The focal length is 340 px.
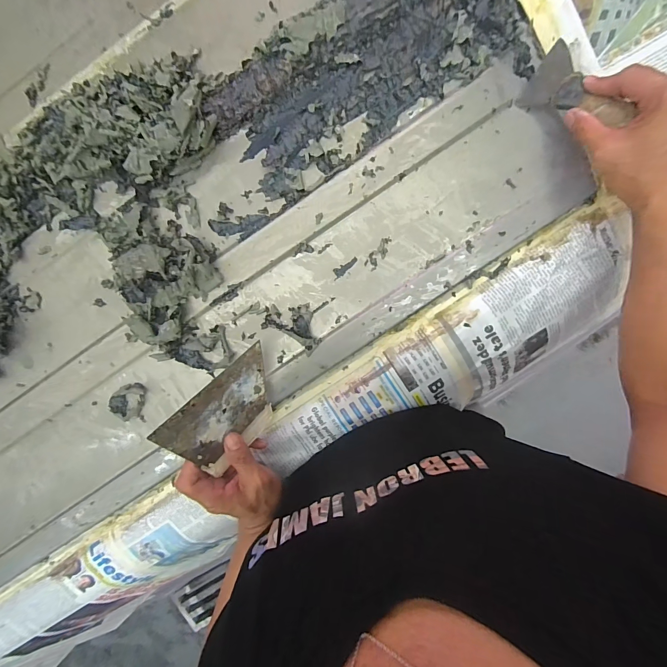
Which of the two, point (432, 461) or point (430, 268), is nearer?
point (432, 461)

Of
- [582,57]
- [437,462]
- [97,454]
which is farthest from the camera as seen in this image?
[97,454]

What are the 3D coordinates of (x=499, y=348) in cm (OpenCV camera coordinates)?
(20.0, 1.9, 41.4)

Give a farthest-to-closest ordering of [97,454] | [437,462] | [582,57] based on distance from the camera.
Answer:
[97,454]
[582,57]
[437,462]

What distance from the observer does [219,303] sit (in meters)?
0.413

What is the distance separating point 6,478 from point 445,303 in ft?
2.017

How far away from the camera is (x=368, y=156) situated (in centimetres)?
39.0

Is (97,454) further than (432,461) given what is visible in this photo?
Yes

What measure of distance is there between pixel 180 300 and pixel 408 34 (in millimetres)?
394

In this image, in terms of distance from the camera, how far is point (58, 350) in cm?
42.7

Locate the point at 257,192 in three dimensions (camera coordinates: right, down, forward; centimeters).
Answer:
(-8.9, -16.5, 40.1)

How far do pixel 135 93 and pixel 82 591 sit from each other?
0.641 meters

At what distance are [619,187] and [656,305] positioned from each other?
0.117 m

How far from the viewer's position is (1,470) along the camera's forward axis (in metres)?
0.452

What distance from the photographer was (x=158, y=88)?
15.03 inches

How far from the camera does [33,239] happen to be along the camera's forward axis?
1.359 ft

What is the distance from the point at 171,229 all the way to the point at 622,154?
469 millimetres

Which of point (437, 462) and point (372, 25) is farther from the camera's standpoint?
point (372, 25)

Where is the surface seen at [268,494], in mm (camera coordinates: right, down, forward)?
(-72, 178, 378)

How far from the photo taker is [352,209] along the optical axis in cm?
39.9

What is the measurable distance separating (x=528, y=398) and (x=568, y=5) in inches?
68.64

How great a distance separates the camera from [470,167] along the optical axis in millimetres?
394

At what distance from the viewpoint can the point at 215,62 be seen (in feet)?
1.291
